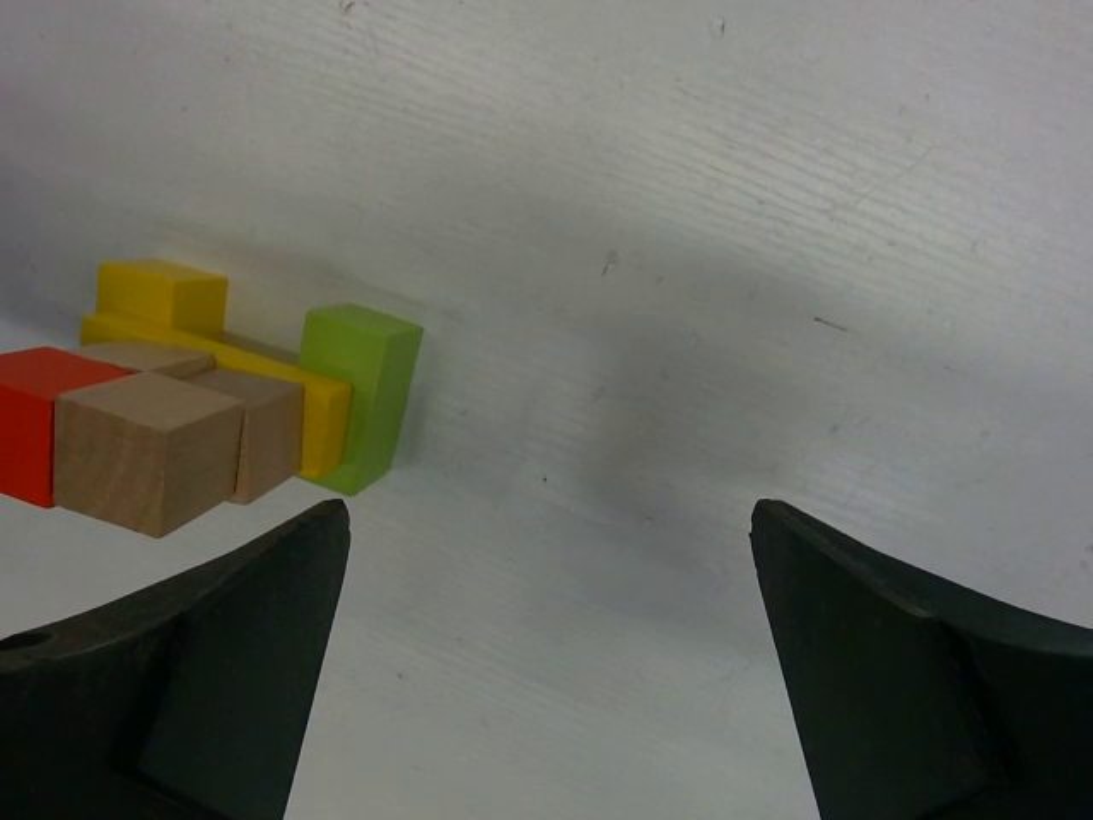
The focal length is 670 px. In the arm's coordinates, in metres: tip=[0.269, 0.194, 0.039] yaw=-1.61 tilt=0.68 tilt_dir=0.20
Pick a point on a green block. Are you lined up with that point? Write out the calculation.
Green block: pixel (359, 345)
Spot straight below the gripper: (590, 442)
Offset right in the picture ≈ -0.059 m
Offset up in the picture ≈ 0.030 m
Picture right, in the arm's axes = (cos(yaw), sin(yaw)) = (cos(-1.61), sin(-1.61)) = (-0.039, -0.999)
Picture up, in the arm's axes = (-sin(yaw), cos(yaw)) = (0.999, -0.039)
Move = offset right × picture right + offset up × picture up = -0.059 × (-0.039, -0.999) + 0.030 × (0.999, -0.039) = (0.032, 0.058) m
Goal = tip + move = (0.269, 0.194) + (0.032, 0.058) = (0.301, 0.252) m
Length of the move = √(0.032² + 0.058²) = 0.066 m
Lined up (within 0.02 m)? 0.066 ≥ 0.02, so no
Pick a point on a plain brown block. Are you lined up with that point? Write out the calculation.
Plain brown block: pixel (146, 456)
Spot straight below the gripper: (590, 442)
Offset right in the picture ≈ -0.075 m
Offset up in the picture ≈ 0.015 m (as if seen from straight overhead; perspective puts the point's pixel below the landing spot)
Picture right, in the arm's axes = (cos(yaw), sin(yaw)) = (cos(-1.61), sin(-1.61)) = (-0.039, -0.999)
Picture up, in the arm's axes = (-sin(yaw), cos(yaw)) = (0.999, -0.039)
Move = offset right × picture right + offset up × picture up = -0.075 × (-0.039, -0.999) + 0.015 × (0.999, -0.039) = (0.018, 0.074) m
Goal = tip + move = (0.269, 0.194) + (0.018, 0.074) = (0.287, 0.268) m
Length of the move = √(0.018² + 0.074²) = 0.076 m
Lined up (within 0.02 m)? 0.076 ≥ 0.02, so no
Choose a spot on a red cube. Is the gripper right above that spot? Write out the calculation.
Red cube: pixel (36, 374)
Spot straight below the gripper: (590, 442)
Offset right in the picture ≈ -0.104 m
Offset up in the picture ≈ 0.029 m
Picture right, in the arm's axes = (cos(yaw), sin(yaw)) = (cos(-1.61), sin(-1.61)) = (-0.039, -0.999)
Picture up, in the arm's axes = (-sin(yaw), cos(yaw)) = (0.999, -0.039)
Move = offset right × picture right + offset up × picture up = -0.104 × (-0.039, -0.999) + 0.029 × (0.999, -0.039) = (0.033, 0.103) m
Goal = tip + move = (0.269, 0.194) + (0.033, 0.103) = (0.302, 0.297) m
Length of the move = √(0.033² + 0.103²) = 0.108 m
Lined up (within 0.02 m)? 0.108 ≥ 0.02, so no
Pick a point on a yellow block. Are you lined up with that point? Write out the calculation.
Yellow block: pixel (168, 294)
Spot straight below the gripper: (590, 442)
Offset right in the picture ≈ -0.117 m
Offset up in the picture ≈ 0.043 m
Picture right, in the arm's axes = (cos(yaw), sin(yaw)) = (cos(-1.61), sin(-1.61)) = (-0.039, -0.999)
Picture up, in the arm's axes = (-sin(yaw), cos(yaw)) = (0.999, -0.039)
Move = offset right × picture right + offset up × picture up = -0.117 × (-0.039, -0.999) + 0.043 × (0.999, -0.039) = (0.048, 0.115) m
Goal = tip + move = (0.269, 0.194) + (0.048, 0.115) = (0.317, 0.309) m
Length of the move = √(0.048² + 0.115²) = 0.125 m
Lined up (within 0.02 m)? 0.125 ≥ 0.02, so no
